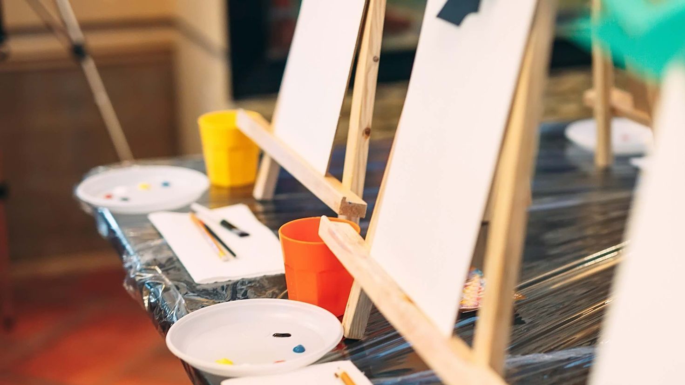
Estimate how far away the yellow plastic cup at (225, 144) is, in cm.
305.5
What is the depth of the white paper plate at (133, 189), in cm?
305.6
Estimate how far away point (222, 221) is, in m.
2.906
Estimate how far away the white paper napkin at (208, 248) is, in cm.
282.0
